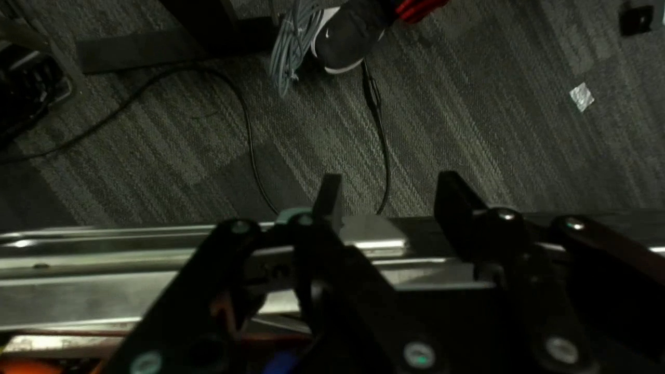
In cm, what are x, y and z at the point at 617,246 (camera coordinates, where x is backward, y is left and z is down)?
(-11.2, -8.3, 1.9)

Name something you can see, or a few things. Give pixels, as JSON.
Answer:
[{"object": "black cable", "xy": [247, 119]}, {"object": "carpet", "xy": [468, 129]}, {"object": "small pale scrap", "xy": [582, 96]}]

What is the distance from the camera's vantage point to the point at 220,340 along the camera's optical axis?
7.9 cm

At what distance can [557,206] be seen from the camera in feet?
3.955

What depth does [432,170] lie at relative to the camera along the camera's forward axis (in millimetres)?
1134

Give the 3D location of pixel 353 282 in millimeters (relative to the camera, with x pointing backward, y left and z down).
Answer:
(-88, -4, 23)

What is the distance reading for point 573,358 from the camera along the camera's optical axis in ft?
0.226

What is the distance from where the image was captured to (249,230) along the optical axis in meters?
0.117

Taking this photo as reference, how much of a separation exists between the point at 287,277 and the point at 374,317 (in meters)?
0.046

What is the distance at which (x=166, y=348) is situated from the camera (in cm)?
7.6

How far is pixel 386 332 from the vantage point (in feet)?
0.243

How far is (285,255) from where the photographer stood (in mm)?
114
